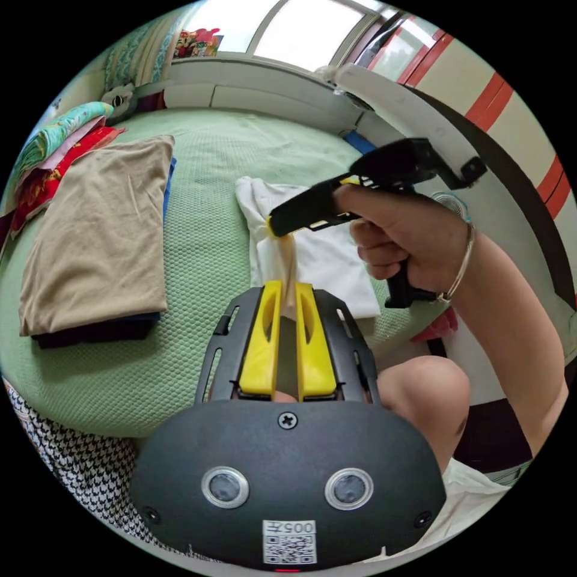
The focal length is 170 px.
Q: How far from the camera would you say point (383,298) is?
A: 33.3 cm
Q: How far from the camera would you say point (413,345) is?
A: 115.8 cm
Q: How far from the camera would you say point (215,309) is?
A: 22.7 cm
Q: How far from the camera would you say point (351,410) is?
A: 4.9 cm
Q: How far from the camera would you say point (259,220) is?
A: 26.9 cm
